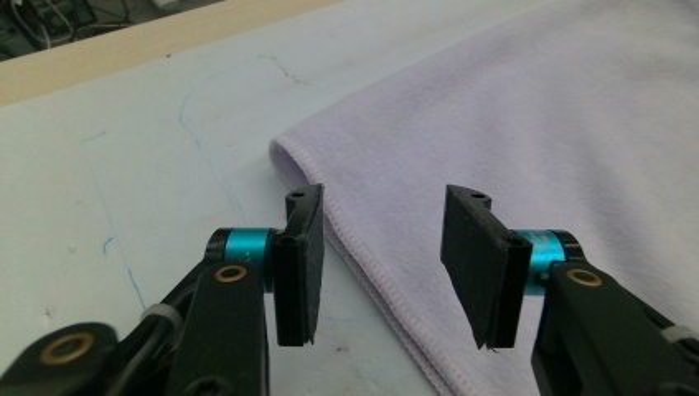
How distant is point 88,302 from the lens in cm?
14.5

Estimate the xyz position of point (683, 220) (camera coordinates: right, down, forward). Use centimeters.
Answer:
(18.0, 1.2, 19.0)

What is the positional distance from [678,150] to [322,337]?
0.801ft

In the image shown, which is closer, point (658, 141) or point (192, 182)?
point (192, 182)

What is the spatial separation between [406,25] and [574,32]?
0.139m

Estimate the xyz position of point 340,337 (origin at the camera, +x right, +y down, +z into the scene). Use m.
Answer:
(-0.003, 0.057, 0.145)

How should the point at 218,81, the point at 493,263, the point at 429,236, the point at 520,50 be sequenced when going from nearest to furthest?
1. the point at 493,263
2. the point at 429,236
3. the point at 218,81
4. the point at 520,50

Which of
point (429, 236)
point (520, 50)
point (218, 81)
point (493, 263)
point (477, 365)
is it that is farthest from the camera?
point (520, 50)

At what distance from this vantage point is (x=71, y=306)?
0.472ft

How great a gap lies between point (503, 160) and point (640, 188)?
7.8 centimetres

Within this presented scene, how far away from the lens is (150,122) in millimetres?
199

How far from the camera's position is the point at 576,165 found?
0.204 m

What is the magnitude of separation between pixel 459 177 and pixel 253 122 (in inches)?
4.67

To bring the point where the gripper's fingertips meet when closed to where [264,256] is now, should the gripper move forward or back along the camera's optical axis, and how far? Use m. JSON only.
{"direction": "back", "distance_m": 0.034}

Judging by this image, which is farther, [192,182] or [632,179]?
[632,179]

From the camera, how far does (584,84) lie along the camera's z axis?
25.1 cm

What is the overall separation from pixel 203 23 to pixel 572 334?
0.989 ft

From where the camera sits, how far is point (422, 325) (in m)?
0.149

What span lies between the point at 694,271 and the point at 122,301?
263 mm

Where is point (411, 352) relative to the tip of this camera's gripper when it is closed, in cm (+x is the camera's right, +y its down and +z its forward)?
(1.5, 5.6, 3.1)

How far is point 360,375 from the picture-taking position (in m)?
0.137

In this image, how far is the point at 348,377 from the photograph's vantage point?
0.137 m

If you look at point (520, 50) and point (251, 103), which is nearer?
point (251, 103)

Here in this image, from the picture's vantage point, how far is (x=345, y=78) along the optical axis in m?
0.229

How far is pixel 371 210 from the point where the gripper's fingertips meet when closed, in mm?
65

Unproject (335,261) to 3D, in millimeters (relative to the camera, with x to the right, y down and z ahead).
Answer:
(-6, 29, 162)

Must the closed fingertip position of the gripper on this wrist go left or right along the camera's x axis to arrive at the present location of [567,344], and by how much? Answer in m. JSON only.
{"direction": "right", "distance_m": 0.028}
